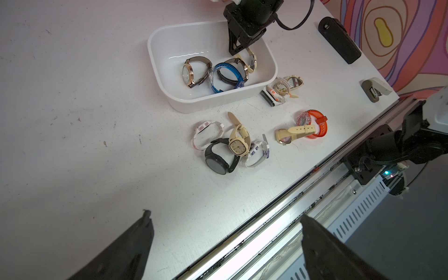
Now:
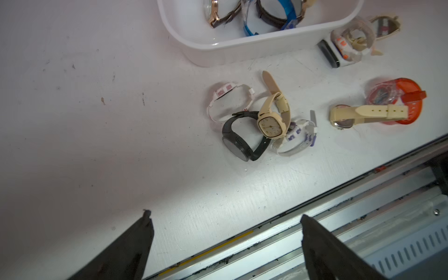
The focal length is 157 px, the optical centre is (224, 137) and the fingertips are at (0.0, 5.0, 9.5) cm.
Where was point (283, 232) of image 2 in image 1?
[261, 229]
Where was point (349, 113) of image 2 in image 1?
[286, 133]
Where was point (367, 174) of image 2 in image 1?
[309, 174]
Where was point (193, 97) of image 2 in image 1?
[180, 134]
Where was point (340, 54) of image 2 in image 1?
[273, 98]
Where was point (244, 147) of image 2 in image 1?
[222, 162]
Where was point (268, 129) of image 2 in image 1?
[236, 149]
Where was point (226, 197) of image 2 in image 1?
[213, 207]
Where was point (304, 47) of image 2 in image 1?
[252, 95]
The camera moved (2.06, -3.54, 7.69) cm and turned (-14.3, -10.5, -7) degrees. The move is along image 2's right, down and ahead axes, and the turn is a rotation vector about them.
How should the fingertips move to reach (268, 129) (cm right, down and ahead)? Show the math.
Match in image 1: (236, 149)
Lens distortion: small, but non-square pixels can throw off triangulation
Depth ≈ 20.6 cm
Right of the camera = (x - centre x) · depth / focal length = (268 - 224) · 20.6 / 157 = 5.8 cm
Down from the camera = (y - centre y) · depth / focal length = (129 - 137) · 20.6 / 157 = -1.0 cm
Offset = (right, down, depth) - fingertips = (5.8, -1.0, 20.6) - (0.0, 5.0, 9.5) = (5.8, -6.0, 11.1) cm
Between the fingers? no
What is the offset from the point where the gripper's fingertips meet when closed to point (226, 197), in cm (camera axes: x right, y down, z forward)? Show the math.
Match in image 1: (213, 207)
Lens distortion: small
Corrected for the turn = (213, 207) rotated by (14.3, 10.5, 7) degrees = (236, 164)
Parallax in y = 164 - 197 = -33 px
Pixels from centre = 164 - 137 = 27 px
Depth = (focal length · move down - pixels from centre · move ahead) / parallax = (157 · (-3.54) - 27 · 7.69) / (-33) = (-555.78 - 207.63) / (-33) = -763.41 / (-33) = 23.1 cm
Right of the camera ≈ 0.3 cm
Down from the camera ≈ 8.4 cm
Offset = (right, down, depth) - fingertips = (0.3, 8.4, 23.1) - (0.0, 5.0, 9.5) = (0.3, 3.4, 13.6) cm
Between the fingers? no
